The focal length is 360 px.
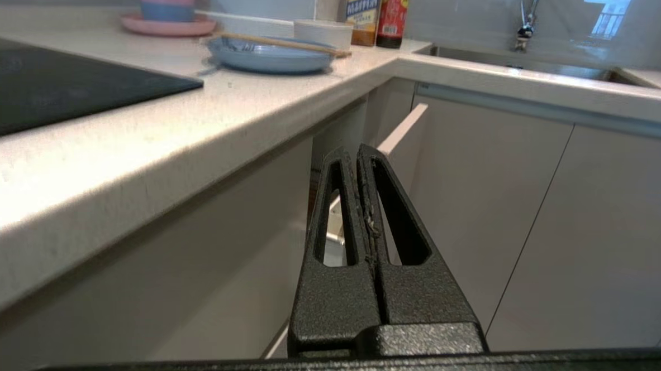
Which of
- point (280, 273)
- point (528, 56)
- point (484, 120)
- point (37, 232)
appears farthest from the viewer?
point (528, 56)

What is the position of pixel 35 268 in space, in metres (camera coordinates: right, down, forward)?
(-0.151, 0.043, 0.178)

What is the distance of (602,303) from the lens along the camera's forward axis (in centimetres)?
80.7

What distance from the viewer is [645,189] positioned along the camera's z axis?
694mm

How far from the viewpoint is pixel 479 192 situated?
0.82 meters

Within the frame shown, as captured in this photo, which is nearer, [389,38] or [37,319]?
[37,319]

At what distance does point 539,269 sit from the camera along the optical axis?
2.735ft

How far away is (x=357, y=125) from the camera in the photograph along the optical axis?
79.7 centimetres

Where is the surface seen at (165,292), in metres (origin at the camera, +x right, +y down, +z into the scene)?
(-0.148, 0.096, 0.316)

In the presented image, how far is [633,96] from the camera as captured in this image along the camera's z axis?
2.070 feet

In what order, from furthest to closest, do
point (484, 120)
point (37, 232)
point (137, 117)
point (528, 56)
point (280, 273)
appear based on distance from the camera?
point (528, 56)
point (484, 120)
point (280, 273)
point (137, 117)
point (37, 232)

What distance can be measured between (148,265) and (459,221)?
2.407 ft

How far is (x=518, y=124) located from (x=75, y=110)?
2.437ft

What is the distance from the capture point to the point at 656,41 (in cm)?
101.6

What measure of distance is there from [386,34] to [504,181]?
1.426ft

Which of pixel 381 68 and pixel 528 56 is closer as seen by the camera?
pixel 381 68

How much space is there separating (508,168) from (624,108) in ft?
0.72

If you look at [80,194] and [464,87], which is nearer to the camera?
[80,194]

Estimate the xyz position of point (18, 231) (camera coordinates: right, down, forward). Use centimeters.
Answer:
(-14.9, 2.2, 16.6)

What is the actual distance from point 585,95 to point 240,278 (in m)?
0.68

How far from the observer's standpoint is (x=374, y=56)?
739 millimetres

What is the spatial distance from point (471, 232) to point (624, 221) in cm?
29.4

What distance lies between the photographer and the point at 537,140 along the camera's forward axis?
0.73 m
